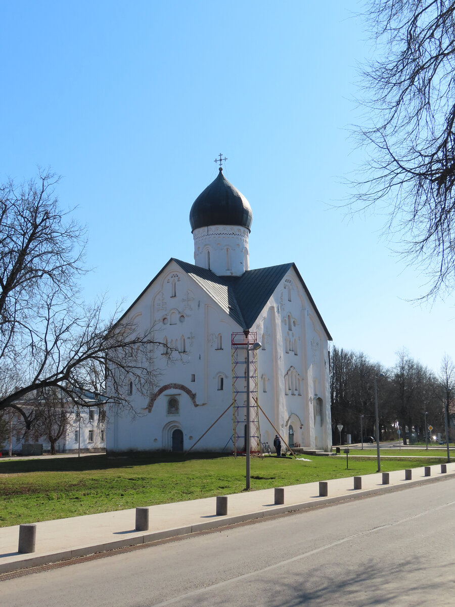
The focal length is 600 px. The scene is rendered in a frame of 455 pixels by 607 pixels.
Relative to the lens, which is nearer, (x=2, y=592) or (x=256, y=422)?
(x=2, y=592)

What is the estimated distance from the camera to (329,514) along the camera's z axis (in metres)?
14.9

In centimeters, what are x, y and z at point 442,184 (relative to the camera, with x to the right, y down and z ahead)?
(308, -171, 866)

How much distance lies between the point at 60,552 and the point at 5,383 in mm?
40161

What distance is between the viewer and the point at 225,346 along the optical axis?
41781 mm

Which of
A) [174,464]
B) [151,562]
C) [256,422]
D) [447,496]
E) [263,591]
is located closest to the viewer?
[263,591]

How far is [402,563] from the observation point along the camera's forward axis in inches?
344

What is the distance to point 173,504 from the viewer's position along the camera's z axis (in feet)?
53.8

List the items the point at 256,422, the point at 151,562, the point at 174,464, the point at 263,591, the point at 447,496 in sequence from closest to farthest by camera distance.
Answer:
the point at 263,591, the point at 151,562, the point at 447,496, the point at 174,464, the point at 256,422

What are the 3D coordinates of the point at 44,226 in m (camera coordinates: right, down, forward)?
(-6.36, -2.68, 20.94)

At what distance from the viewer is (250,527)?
1295cm

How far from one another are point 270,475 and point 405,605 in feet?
67.1

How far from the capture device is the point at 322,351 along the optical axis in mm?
50469

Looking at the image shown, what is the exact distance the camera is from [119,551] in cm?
1046

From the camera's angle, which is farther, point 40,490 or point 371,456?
point 371,456

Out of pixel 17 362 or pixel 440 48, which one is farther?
pixel 17 362

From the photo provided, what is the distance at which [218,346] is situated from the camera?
42.1 metres

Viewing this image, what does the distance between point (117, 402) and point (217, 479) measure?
500 cm

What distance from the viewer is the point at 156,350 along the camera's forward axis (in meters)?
44.8

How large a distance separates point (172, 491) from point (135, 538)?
29.8ft

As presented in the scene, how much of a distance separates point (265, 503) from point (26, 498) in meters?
7.23

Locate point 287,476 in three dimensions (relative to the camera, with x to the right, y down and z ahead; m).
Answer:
(2.63, 7.58, 26.50)

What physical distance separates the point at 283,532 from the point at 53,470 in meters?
20.2
